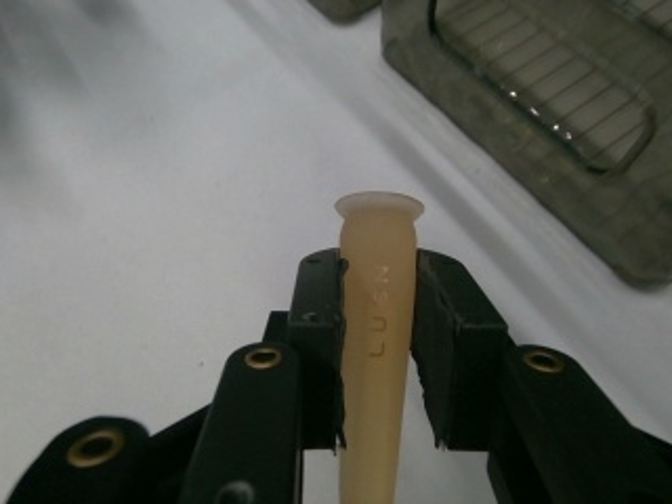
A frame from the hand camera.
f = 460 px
The surface at (x=534, y=246) appears at a camera distance of 16.3 cm.
Measured from the camera, the surface at (x=164, y=305) is 16.6 cm away.
Looking through the camera, the pale wooden handle near (x=374, y=305) is about 8.8 cm away.
Between the surface at (x=431, y=477) and the surface at (x=318, y=318), the one more in the foreground is the surface at (x=318, y=318).
In terms of distance to the camera, between the surface at (x=467, y=284) and the surface at (x=631, y=280) the larger belongs to the surface at (x=631, y=280).
In this image, the depth of the surface at (x=469, y=232) is roughly 16.8 cm.
